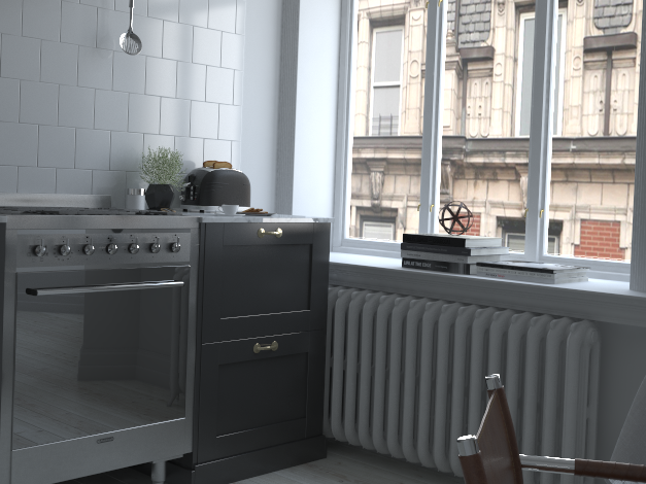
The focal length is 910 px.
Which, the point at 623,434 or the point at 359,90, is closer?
the point at 623,434

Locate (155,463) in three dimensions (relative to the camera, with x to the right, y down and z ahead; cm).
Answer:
(-62, 82, 337)

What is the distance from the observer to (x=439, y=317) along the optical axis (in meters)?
3.57

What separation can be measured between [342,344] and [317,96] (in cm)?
132

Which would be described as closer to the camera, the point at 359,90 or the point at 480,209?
the point at 480,209

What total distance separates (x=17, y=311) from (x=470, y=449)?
2.03 m

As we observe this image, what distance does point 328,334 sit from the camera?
3.98 meters

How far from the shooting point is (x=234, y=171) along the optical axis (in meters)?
4.01

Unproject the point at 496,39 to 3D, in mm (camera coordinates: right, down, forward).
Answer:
(766, -898, 4055)

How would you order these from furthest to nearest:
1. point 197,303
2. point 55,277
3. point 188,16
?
1. point 188,16
2. point 197,303
3. point 55,277

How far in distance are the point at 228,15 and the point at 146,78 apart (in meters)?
0.56

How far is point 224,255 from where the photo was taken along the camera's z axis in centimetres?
349

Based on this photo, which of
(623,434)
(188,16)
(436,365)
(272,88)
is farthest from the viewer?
(272,88)

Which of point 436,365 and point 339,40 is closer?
point 436,365

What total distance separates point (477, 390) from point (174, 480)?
1195mm

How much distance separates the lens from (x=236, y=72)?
14.0ft

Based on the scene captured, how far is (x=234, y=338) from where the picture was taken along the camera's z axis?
3.54m

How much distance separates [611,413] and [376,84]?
6.51ft

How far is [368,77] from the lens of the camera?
15.0ft

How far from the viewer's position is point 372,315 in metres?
3.82

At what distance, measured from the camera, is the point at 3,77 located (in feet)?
11.2

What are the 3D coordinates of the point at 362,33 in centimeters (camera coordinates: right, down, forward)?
(20, -105, 459)

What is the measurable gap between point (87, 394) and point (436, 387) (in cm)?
133
